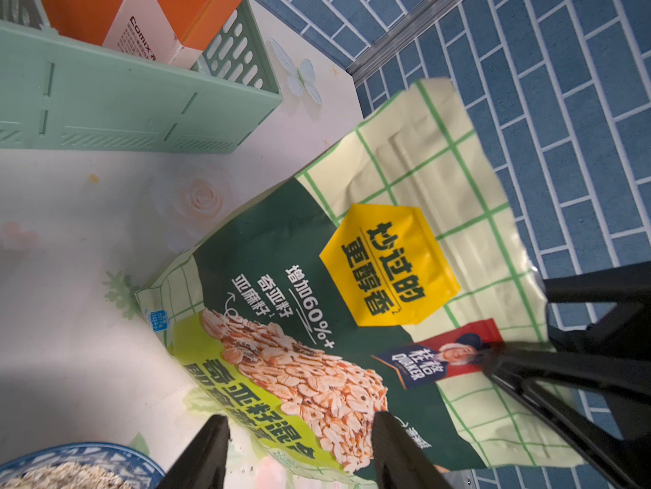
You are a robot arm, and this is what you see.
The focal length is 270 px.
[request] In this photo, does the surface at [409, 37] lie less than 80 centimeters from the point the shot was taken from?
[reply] Yes
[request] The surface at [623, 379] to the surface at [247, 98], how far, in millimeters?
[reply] approx 264 millimeters
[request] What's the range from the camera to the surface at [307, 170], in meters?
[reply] It's about 0.115 meters away.
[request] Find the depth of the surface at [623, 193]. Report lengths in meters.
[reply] It's 0.455 meters away.
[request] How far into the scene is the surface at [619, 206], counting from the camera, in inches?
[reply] Depth: 18.0 inches.
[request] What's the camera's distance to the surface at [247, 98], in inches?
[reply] Maybe 8.7 inches.
